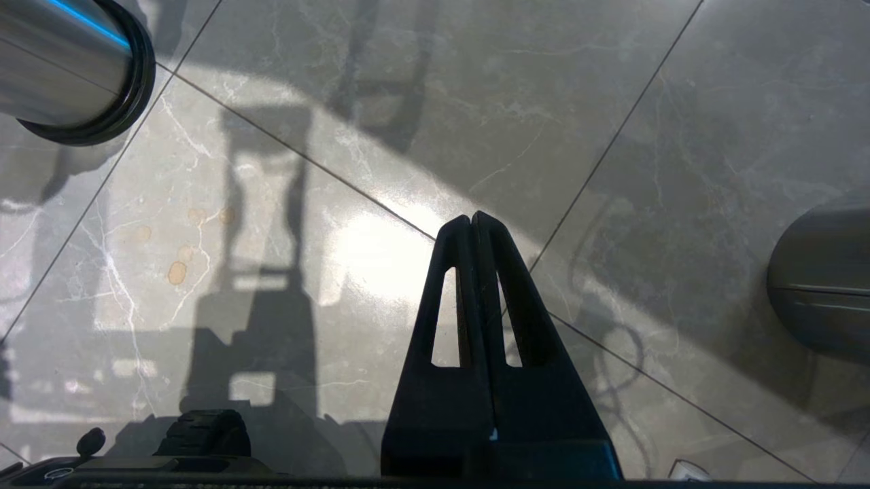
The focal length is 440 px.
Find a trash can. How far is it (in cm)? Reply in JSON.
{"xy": [820, 259], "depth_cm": 51.8}
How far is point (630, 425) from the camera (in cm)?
59.2
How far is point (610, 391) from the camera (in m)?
0.593
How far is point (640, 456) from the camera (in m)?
0.590
